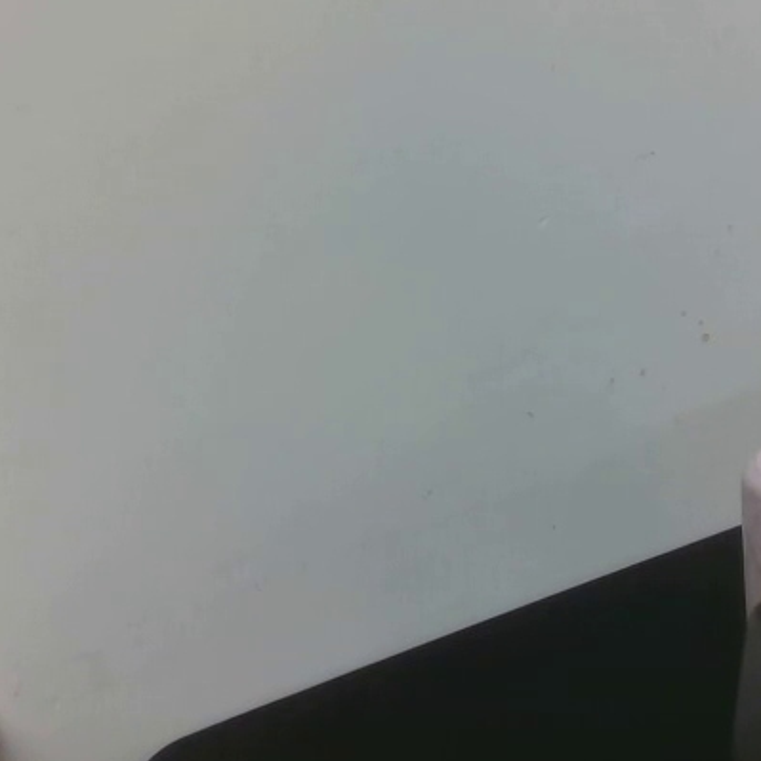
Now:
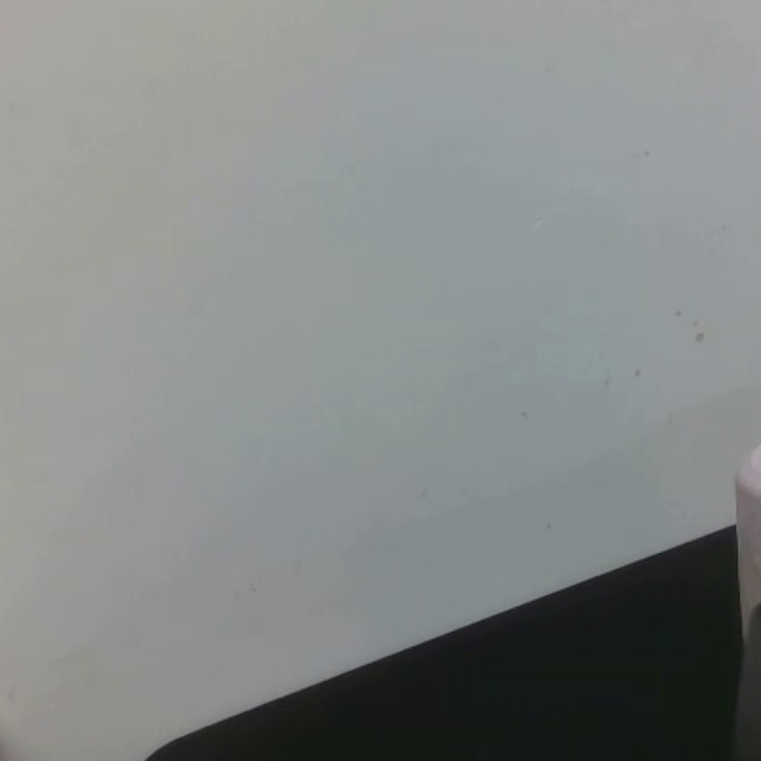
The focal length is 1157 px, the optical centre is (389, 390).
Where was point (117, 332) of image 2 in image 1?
[123, 332]
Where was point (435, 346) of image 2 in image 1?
[441, 346]
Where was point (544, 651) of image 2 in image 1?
[549, 651]
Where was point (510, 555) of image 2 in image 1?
[514, 556]
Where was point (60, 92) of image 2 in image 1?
[66, 93]
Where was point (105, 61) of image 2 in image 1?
[112, 62]
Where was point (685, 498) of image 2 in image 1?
[690, 499]
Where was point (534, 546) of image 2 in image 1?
[539, 547]
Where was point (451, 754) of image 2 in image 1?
[455, 754]
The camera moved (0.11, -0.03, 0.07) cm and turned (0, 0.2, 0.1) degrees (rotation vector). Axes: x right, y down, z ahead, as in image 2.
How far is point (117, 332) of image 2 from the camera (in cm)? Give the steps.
In image 1: (123, 332)
Lens distortion: small
With the camera's turn undone = (123, 332) rotated by (0, -0.2, -0.1) degrees = (119, 332)
Shift in x = 119 − 117 = 2 px, too small to triangulate
Depth ≈ 67.6 cm
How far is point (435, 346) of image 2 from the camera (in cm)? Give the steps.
In image 1: (441, 346)
Lens distortion: small
With the camera's turn undone = (441, 346) rotated by (0, -0.2, -0.1) degrees = (437, 346)
Shift in x = 437 − 435 = 2 px, too small to triangulate
Depth ≈ 71.5 cm
